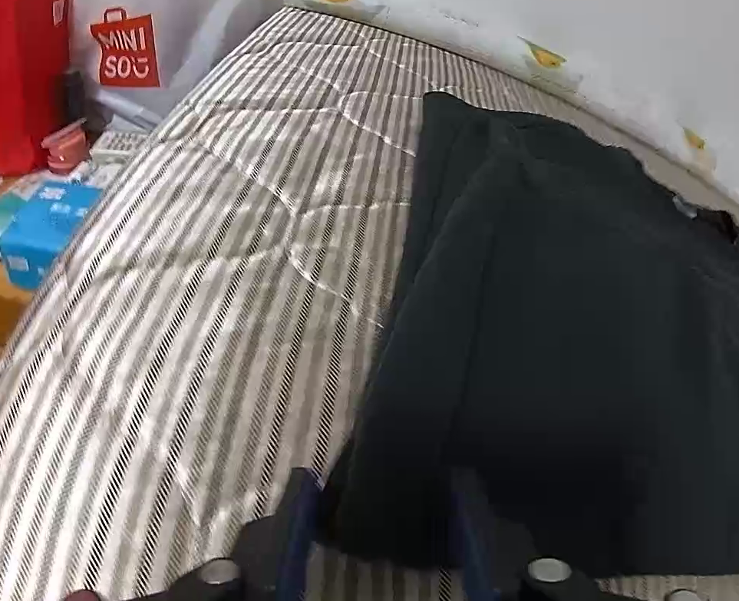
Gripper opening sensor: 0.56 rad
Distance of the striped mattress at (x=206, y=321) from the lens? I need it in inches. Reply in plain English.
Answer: The picture puts the striped mattress at (x=206, y=321) at a depth of 6.7 inches.
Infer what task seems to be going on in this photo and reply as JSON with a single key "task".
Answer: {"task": "folding or handling a dark garment"}
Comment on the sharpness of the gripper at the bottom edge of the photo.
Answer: The gripper's fingers look blurry and out of focus.
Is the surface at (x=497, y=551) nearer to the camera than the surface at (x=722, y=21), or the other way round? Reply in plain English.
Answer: Looking at the surface at (x=722, y=21) and the surface at (x=497, y=551), what sits nearer the lens is the surface at (x=497, y=551).
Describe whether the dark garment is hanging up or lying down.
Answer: Lying down
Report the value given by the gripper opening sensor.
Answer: 0.56 rad
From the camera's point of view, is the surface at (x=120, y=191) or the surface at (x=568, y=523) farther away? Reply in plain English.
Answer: Seen from the camera, of the surface at (x=568, y=523) and the surface at (x=120, y=191) the further one is the surface at (x=120, y=191).
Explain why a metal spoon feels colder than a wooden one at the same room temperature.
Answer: Metal conducts heat away from your hand faster than wood does.
